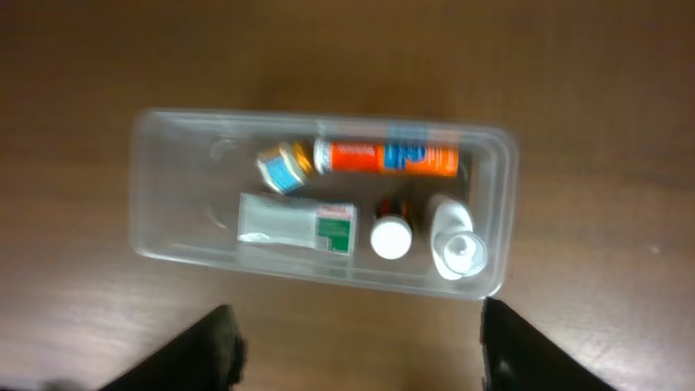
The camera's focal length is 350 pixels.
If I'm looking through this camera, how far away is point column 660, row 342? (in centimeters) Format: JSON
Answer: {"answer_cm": 33.8}
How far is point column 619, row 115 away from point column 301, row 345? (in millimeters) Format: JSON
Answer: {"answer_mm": 405}
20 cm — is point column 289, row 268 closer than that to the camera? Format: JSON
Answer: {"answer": false}
